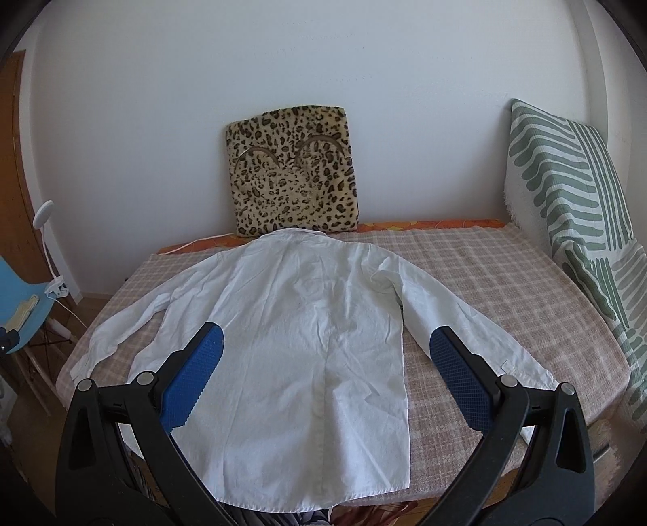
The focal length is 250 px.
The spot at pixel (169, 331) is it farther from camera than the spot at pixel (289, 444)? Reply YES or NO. YES.
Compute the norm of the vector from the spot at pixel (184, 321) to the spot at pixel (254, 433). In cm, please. 26.4
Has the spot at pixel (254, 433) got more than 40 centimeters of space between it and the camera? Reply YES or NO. NO.
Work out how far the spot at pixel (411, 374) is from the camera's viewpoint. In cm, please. 28.9
